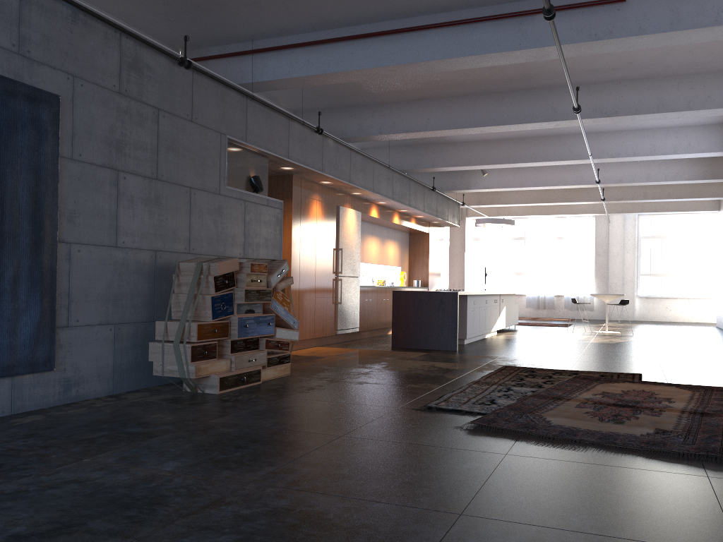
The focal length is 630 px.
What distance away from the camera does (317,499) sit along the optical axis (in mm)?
2944

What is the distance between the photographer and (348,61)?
711 centimetres

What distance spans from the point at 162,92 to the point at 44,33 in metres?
1.35

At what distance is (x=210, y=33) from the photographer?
7365mm

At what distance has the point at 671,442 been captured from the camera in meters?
4.04

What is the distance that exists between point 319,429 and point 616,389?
130 inches

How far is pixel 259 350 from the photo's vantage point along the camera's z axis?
660cm

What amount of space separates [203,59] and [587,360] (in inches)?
258

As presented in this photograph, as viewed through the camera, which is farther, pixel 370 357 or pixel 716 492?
pixel 370 357

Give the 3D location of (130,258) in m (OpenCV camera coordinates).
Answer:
(-2.39, -0.24, 5.82)

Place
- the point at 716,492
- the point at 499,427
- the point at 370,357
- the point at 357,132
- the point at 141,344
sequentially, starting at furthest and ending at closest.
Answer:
the point at 357,132 → the point at 370,357 → the point at 141,344 → the point at 499,427 → the point at 716,492

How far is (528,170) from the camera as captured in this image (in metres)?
15.0

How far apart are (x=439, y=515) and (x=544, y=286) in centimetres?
2097

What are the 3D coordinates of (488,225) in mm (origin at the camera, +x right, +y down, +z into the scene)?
(2569, -1520, 16053)

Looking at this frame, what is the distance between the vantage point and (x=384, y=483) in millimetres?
3207

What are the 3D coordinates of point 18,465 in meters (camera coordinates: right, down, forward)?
(-2.01, 0.99, 3.41)

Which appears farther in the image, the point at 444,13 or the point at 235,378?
the point at 444,13

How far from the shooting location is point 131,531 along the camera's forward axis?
252cm

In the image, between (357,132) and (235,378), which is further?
(357,132)

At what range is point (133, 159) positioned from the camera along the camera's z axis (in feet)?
19.1

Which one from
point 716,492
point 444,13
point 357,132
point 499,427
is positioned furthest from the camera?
point 357,132

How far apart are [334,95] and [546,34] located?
4.17 m

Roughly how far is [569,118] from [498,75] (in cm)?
126
